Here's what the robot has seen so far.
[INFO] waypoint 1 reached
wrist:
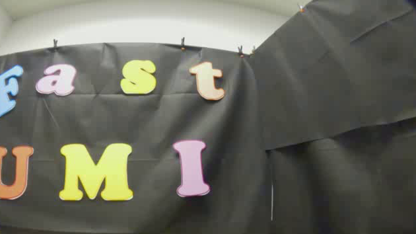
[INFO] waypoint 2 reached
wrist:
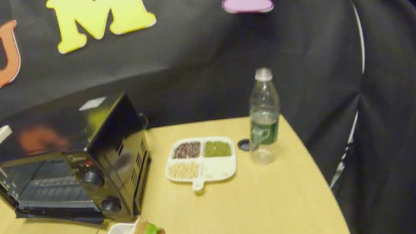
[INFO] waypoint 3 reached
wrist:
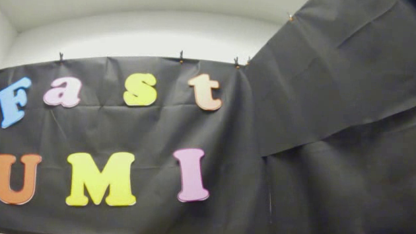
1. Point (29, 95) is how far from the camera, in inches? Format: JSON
{"estimate_in": 36.8}
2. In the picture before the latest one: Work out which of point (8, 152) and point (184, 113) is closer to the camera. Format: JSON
{"estimate": "point (8, 152)"}
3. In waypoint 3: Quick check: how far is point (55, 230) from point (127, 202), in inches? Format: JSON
{"estimate_in": 16.3}
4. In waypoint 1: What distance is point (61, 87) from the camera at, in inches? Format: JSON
{"estimate_in": 37.0}
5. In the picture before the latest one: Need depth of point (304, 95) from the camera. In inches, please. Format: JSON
{"estimate_in": 29.3}
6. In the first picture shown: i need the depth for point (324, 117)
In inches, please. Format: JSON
{"estimate_in": 31.8}
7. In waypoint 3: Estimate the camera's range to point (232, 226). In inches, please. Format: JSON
{"estimate_in": 38.8}
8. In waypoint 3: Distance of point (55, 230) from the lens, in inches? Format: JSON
{"estimate_in": 26.5}
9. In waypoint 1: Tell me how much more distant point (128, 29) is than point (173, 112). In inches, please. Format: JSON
{"estimate_in": 10.6}
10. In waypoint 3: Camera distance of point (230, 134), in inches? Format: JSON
{"estimate_in": 49.2}
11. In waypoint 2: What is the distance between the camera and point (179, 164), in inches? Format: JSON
{"estimate_in": 18.6}
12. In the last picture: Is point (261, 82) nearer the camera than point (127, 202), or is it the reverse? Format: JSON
{"estimate": "point (127, 202)"}
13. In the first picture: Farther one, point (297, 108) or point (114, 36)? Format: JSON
{"estimate": "point (114, 36)"}
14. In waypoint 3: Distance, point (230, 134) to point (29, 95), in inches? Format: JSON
{"estimate_in": 48.7}
